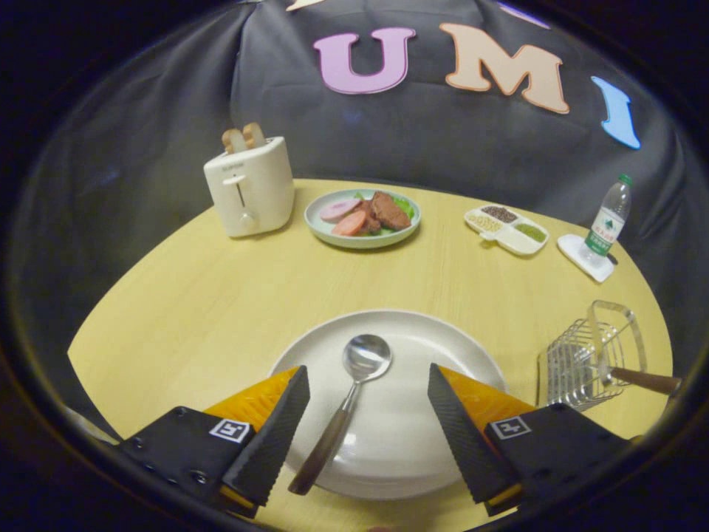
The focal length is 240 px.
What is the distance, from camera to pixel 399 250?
369 millimetres

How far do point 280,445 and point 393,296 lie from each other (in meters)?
0.239

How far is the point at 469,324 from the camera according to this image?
9.76 inches

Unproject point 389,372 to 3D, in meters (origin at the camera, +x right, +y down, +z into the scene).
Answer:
(0.031, 0.114, 0.205)

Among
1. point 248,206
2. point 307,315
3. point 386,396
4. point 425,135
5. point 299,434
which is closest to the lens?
point 299,434

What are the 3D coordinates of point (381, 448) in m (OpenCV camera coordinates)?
(0.018, 0.172, 0.143)

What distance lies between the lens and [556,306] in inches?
9.78

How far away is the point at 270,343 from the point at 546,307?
357mm

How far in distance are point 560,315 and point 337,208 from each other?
0.441 metres

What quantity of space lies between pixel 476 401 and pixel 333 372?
14.7 centimetres

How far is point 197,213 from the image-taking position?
0.742m

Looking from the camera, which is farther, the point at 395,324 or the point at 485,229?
the point at 485,229

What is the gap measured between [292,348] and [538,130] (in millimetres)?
729

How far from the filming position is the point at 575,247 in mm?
341

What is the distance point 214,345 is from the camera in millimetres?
244

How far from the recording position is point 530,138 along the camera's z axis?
0.406 metres

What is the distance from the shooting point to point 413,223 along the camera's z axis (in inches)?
15.84

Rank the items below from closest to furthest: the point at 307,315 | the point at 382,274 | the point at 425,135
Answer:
the point at 307,315 → the point at 382,274 → the point at 425,135

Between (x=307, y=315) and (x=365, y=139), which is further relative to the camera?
(x=365, y=139)

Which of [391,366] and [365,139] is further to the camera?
[365,139]

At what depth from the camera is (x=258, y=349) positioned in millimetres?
240

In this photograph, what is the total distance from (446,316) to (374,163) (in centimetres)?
55.9

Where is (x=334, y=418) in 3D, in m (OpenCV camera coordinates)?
(-0.019, 0.142, 0.160)
